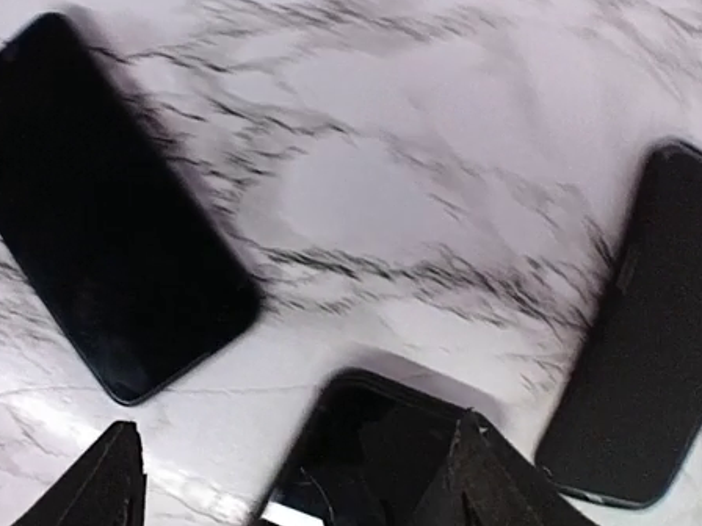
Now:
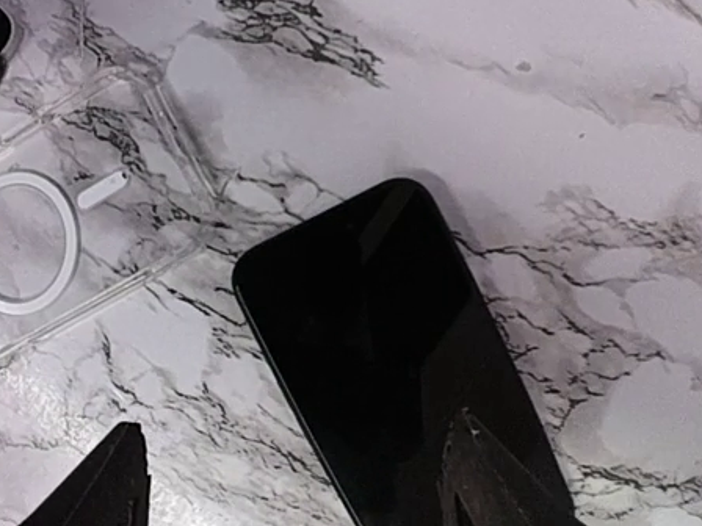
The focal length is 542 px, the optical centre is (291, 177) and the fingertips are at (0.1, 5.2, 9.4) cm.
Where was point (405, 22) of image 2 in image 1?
out of view
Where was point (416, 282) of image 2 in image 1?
[60, 90]
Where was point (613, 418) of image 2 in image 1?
[294, 198]
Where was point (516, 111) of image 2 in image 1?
out of view
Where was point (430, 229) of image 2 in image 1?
[67, 47]
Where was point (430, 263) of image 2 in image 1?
[69, 72]
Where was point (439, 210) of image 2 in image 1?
[76, 31]
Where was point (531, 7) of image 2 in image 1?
out of view
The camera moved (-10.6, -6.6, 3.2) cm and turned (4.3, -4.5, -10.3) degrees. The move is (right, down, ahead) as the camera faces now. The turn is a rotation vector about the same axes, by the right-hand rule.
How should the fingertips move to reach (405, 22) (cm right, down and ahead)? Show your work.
Same point in image 1: out of view, so can't triangulate
Depth by eye ≈ 19.4 cm
Right of the camera ≈ 4.3 cm
Down from the camera ≈ -5.8 cm
From the fingertips = (right, down, depth) - fingertips = (4.3, -5.8, 19.4) - (0.1, 5.2, 9.4) = (4.2, -11.0, 10.0) cm
Between the fingers? no
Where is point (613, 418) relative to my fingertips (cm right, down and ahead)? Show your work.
Same point in image 1: (294, 198)
Lens distortion: too large to triangulate
Depth by eye ≈ 16.1 cm
Right of the camera ≈ 11.8 cm
Down from the camera ≈ 8.8 cm
From the fingertips = (right, down, depth) - fingertips = (11.8, 8.8, 16.1) - (0.1, 5.2, 9.4) = (11.7, 3.6, 6.7) cm
Between the fingers? no
